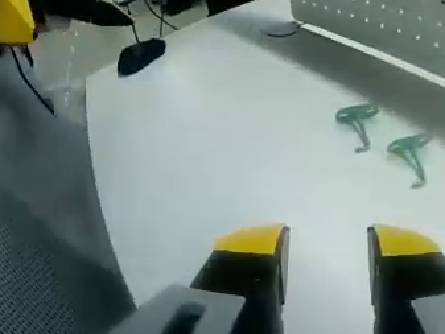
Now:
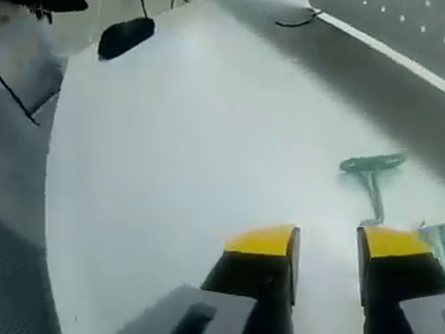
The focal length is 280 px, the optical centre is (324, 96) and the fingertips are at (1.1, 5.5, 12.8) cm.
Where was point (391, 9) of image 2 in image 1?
[365, 17]
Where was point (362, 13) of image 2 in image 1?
[341, 22]
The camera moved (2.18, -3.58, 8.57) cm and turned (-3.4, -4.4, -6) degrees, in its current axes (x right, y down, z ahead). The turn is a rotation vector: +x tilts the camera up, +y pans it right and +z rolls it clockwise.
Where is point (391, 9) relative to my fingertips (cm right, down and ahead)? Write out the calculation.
Match in image 1: (365, 17)
Lens distortion: small
With the camera's turn undone = (365, 17) rotated by (3.4, 4.4, 6) degrees = (397, 3)
Disparity in x = 397 - 391 = 6 px, too small to triangulate
Depth by eye: about 26.4 cm
Right of the camera: about 6.7 cm
Down from the camera: about -8.6 cm
From the fingertips = (right, down, depth) - fingertips = (6.7, -8.6, 26.4) - (1.1, 5.5, 12.8) = (5.6, -14.1, 13.6) cm
Would the fingertips close on that exact spot? no
